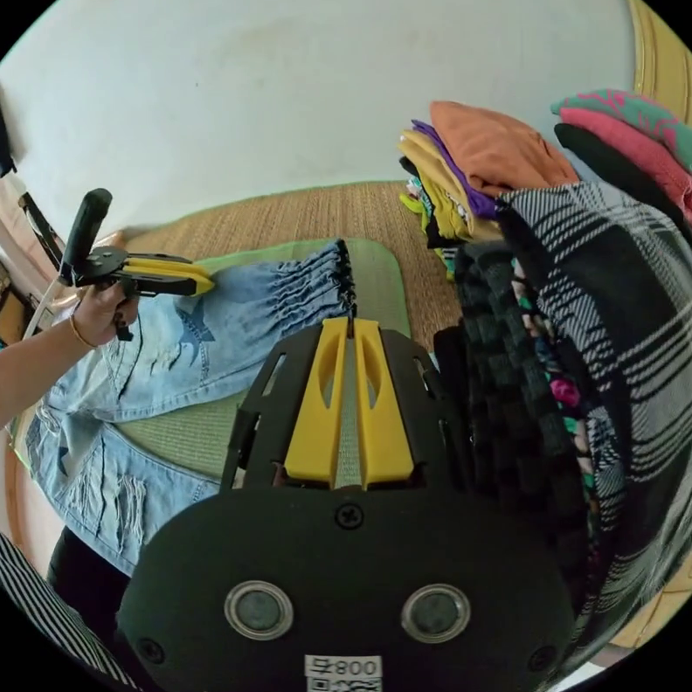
Question: Tell me how far into the scene point (273, 501) sits, measured from the camera. No need to be exact.
Answer: 2 in

Question: distance from camera to point (300, 522)? No need to be exact.
Answer: 2 in

Question: Tell me the distance from the camera to point (311, 526). No need to be exact.
Answer: 2 in

Question: What is the depth value of point (357, 537)? No need to be exact.
Answer: 2 in

Question: How far away from the viewer does point (303, 529) sit? No need to be exact.
Answer: 2 in

Question: In this picture, how far from the camera is point (306, 499)? No need to be exact.
Answer: 2 in

Question: Work out how far point (325, 536) is from the camera's viewpoint. No need to be exact.
Answer: 2 in

